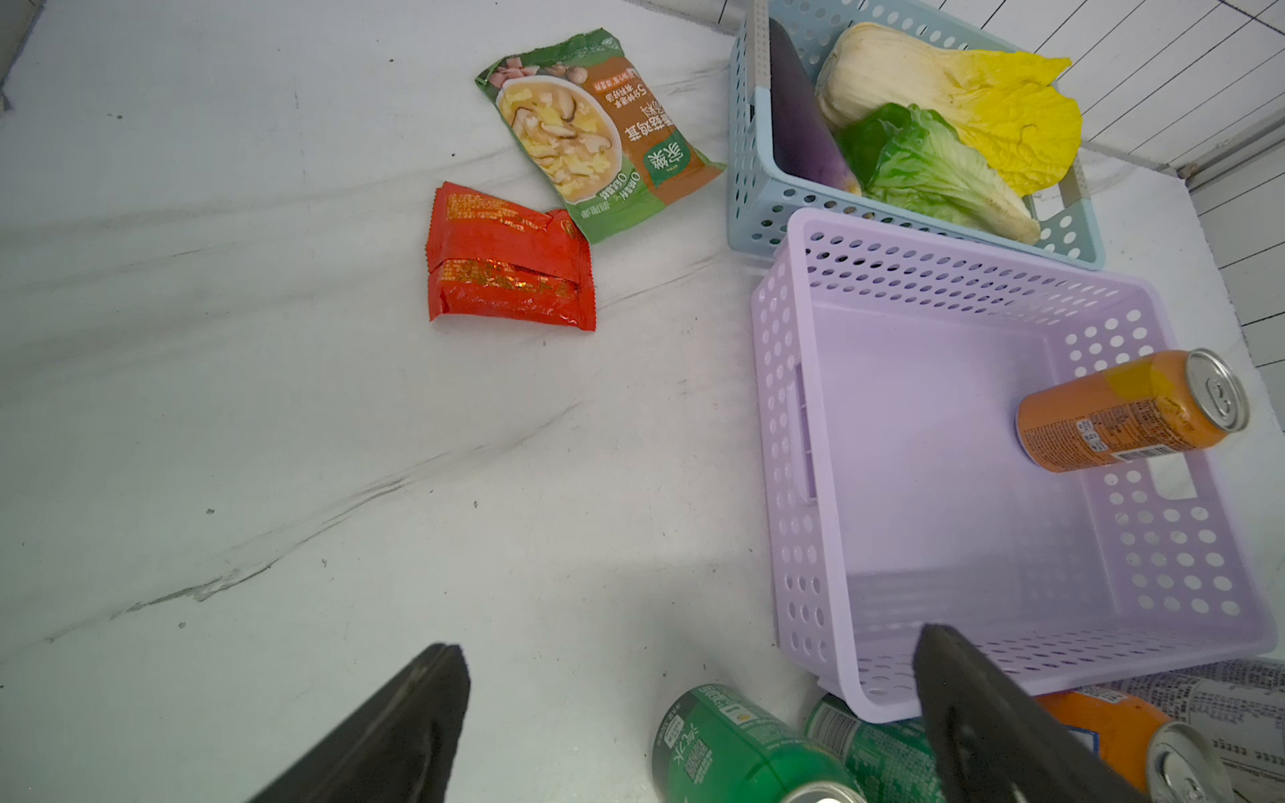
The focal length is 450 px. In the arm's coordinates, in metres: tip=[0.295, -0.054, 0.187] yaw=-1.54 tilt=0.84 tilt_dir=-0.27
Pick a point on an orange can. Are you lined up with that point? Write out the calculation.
Orange can: at (1166, 403)
Going straight down, the gripper lands at: (561, 599)
Offset right in the picture ~ 0.351 m
Offset up in the picture ~ 0.106 m
Picture right, in the arm's axes = (cos(yaw), sin(yaw)) = (cos(-1.54), sin(-1.54)) = (0.031, -1.000)
Picture up, in the arm's axes = (-sin(yaw), cos(yaw)) = (1.000, 0.031)
Move = offset right * picture right + offset up * picture up = 0.351 * (0.031, -1.000) + 0.106 * (1.000, 0.031) = (0.117, -0.348) m
New position = tip + move = (0.295, -0.054) + (0.117, -0.348) = (0.412, -0.402) m
Length of the move = sqrt(0.117**2 + (-0.348)**2) = 0.367 m
Lined up (within 0.02 m)? 0.367 >= 0.02, so no
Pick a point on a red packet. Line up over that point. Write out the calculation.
Red packet: at (506, 255)
Going straight down, the gripper lands at: (561, 599)
Offset right in the picture ~ -0.048 m
Offset up in the picture ~ 0.180 m
Picture right, in the arm's axes = (cos(yaw), sin(yaw)) = (cos(-1.54), sin(-1.54)) = (0.031, -1.000)
Picture up, in the arm's axes = (-sin(yaw), cos(yaw)) = (1.000, 0.031)
Move = offset right * picture right + offset up * picture up = -0.048 * (0.031, -1.000) + 0.180 * (1.000, 0.031) = (0.179, 0.054) m
New position = tip + move = (0.295, -0.054) + (0.179, 0.054) = (0.474, 0.000) m
Length of the move = sqrt(0.179**2 + 0.054**2) = 0.187 m
Lined up before the move (within 0.02 m)? 0.187 >= 0.02, so no
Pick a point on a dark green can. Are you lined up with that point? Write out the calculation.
Dark green can: at (729, 754)
Going straight down, the gripper lands at: (561, 599)
Offset right in the picture ~ 0.061 m
Offset up in the picture ~ -0.052 m
Picture right, in the arm's axes = (cos(yaw), sin(yaw)) = (cos(-1.54), sin(-1.54)) = (0.031, -1.000)
Picture up, in the arm's axes = (-sin(yaw), cos(yaw)) = (1.000, 0.031)
Move = offset right * picture right + offset up * picture up = 0.061 * (0.031, -1.000) + (-0.052) * (1.000, 0.031) = (-0.050, -0.063) m
New position = tip + move = (0.295, -0.054) + (-0.050, -0.063) = (0.245, -0.117) m
Length of the move = sqrt((-0.050)**2 + (-0.063)**2) = 0.080 m
Lined up (within 0.02 m)? 0.080 >= 0.02, so no
